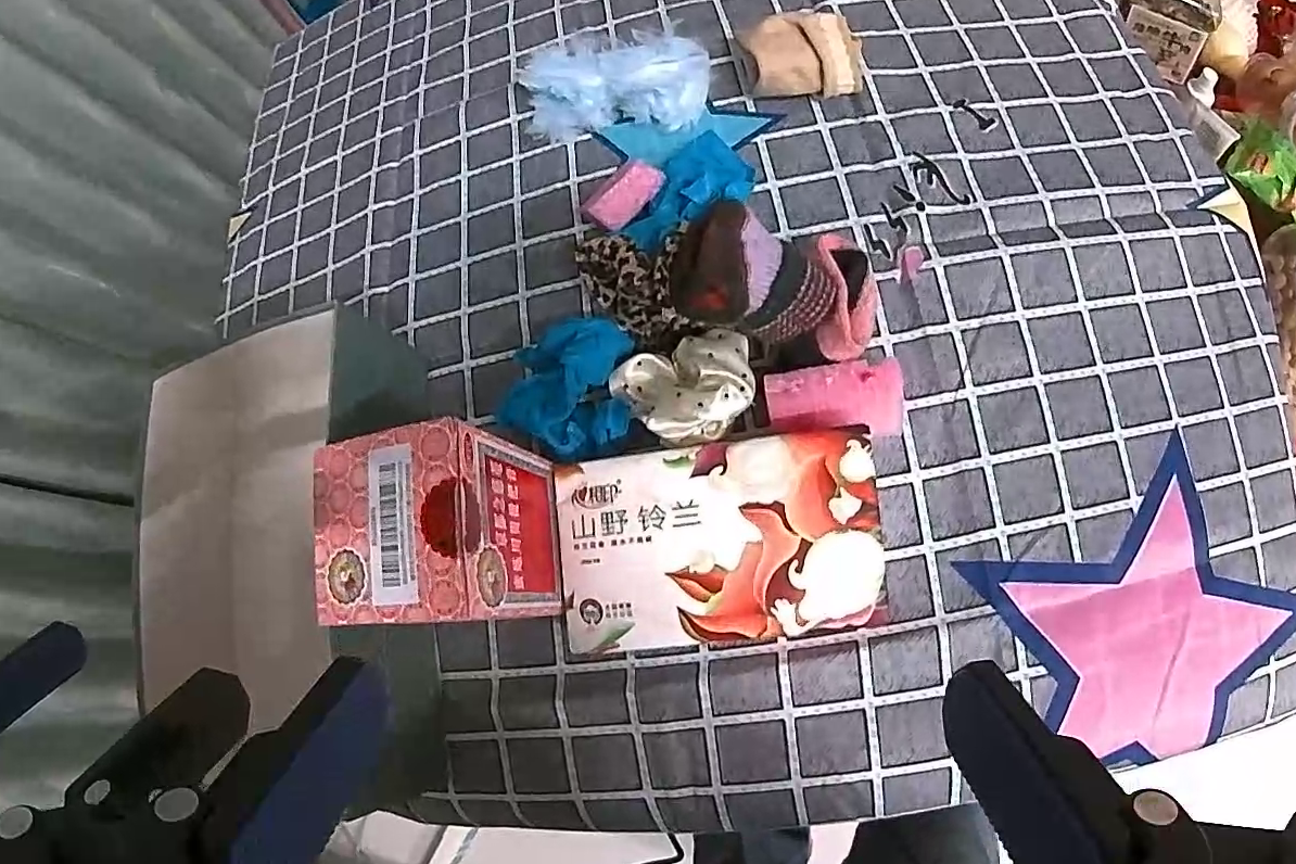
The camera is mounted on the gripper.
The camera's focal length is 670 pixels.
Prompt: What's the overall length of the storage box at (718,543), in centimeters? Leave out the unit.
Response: 14.8

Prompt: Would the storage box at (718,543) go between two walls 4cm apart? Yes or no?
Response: No.

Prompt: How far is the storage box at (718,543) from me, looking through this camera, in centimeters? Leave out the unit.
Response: 29.5

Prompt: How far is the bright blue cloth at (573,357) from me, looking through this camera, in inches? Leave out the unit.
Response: 13.2

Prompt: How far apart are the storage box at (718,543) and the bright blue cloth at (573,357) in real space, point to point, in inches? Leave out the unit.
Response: 4.7

